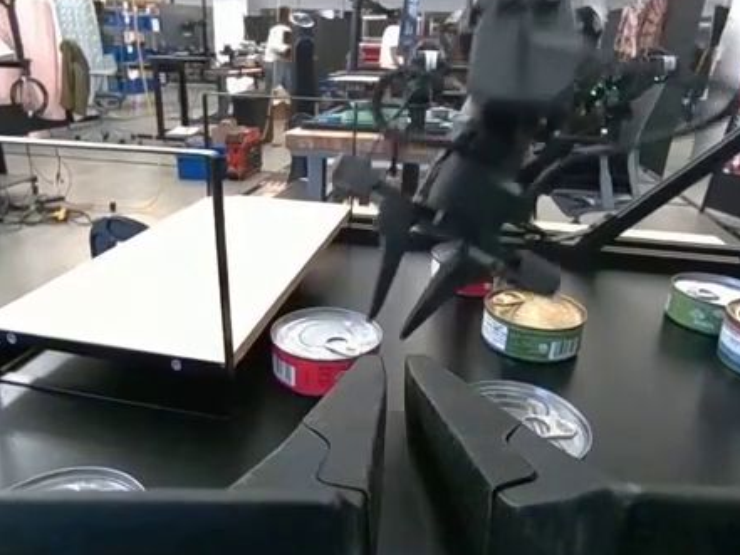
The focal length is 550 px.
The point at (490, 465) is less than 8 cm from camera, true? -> yes
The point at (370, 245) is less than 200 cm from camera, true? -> yes
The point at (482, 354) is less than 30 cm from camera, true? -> no
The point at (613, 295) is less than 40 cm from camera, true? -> no
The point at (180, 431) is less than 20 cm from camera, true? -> no
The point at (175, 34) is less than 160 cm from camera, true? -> no
